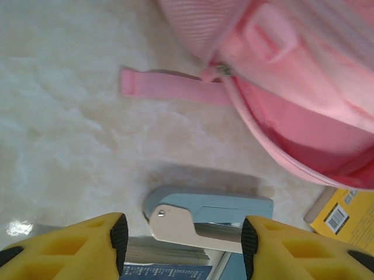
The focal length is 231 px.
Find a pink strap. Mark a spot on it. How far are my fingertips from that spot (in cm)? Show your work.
Where the fingertips would meet: at (184, 225), depth ≈ 9.4 cm
Pink strap: at (170, 87), depth ≈ 24.5 cm
Forward = object depth - fingertip depth = 24.5 - 9.4 = 15.1 cm
Right of the fingertips ≈ -1.4 cm
Down from the fingertips ≈ -9.2 cm
Total distance = sqrt(forward^2 + right^2 + down^2) = sqrt(15.1^2 + (-1.4)^2 + (-9.2)^2) = 17.7 cm
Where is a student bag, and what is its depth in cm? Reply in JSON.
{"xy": [304, 70], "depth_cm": 15.8}
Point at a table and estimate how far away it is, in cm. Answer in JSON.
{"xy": [59, 116], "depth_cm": 21.6}
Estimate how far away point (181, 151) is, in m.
0.258
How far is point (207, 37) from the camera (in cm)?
18.0
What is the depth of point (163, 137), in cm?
25.0
